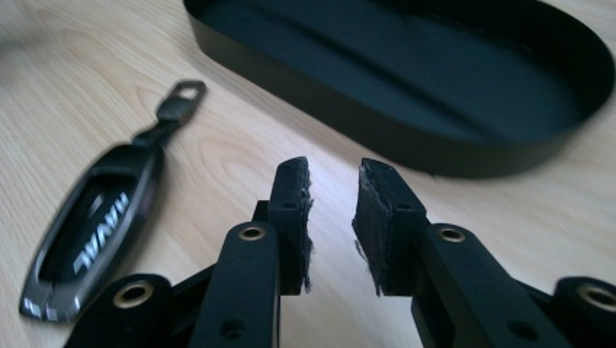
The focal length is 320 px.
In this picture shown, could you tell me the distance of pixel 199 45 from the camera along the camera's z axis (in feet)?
0.768

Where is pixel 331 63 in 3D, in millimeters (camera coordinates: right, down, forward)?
(17, -78, 222)

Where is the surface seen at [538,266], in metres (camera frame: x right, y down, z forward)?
(0.098, 0.039, 0.132)

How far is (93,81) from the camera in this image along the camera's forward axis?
0.220 metres

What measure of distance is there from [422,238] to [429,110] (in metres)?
0.136

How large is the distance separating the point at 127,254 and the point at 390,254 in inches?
4.61

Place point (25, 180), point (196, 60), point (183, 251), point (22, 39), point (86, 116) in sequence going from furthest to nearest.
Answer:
point (22, 39)
point (196, 60)
point (86, 116)
point (25, 180)
point (183, 251)

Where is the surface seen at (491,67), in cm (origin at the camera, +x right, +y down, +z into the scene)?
(12.5, -7.2, 21.3)

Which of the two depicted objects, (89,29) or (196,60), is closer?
(196,60)

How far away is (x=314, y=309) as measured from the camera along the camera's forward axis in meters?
0.125

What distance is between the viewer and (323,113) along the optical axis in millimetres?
180

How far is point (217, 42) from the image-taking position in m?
0.211

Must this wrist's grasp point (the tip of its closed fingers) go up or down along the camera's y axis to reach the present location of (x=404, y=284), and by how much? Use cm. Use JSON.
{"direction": "down", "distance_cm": 2.1}

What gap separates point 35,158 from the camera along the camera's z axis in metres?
0.178

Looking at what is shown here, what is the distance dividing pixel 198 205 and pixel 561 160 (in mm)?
190

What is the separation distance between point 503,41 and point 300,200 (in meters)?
0.229

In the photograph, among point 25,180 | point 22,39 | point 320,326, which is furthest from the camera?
point 22,39

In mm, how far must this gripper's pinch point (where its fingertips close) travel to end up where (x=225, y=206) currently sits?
66

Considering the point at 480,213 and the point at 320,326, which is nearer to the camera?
the point at 320,326

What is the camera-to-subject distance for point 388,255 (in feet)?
0.251

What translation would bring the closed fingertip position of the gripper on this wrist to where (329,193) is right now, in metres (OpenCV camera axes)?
(0.002, 0.003, 0.046)

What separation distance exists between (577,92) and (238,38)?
0.231m

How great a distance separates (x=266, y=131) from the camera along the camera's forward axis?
7.33 inches

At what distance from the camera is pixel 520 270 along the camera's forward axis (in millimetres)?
132

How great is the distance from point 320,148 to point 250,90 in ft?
0.226

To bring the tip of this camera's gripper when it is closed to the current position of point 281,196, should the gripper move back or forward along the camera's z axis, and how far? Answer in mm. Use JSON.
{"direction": "back", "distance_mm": 31}
